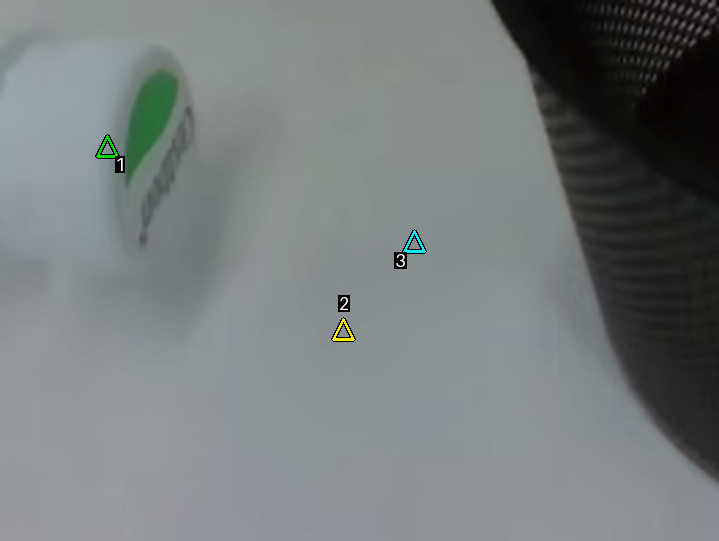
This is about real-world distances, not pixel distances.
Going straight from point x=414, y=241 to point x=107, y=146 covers 0.053 m.
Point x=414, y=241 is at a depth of 0.250 m.
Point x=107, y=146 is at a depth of 0.220 m.
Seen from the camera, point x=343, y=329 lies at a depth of 0.247 m.
